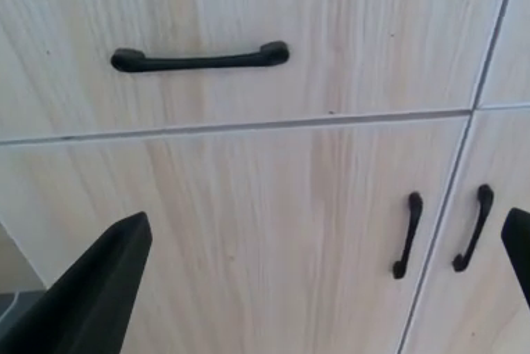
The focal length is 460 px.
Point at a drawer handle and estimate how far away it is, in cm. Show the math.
Pixel: (199, 57)
Endpoints: (110, 62), (289, 53)
Span in pixels = sqrt((289 - 110)^2 + (62 - 53)^2) = 179 px
True span: about 13.2 cm
Distance = focal length * true span / span in pixels = 460 * 13.2 / 179 = 33.9 cm
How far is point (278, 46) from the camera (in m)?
0.337
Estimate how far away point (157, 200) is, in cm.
45.5
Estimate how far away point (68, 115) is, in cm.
36.9
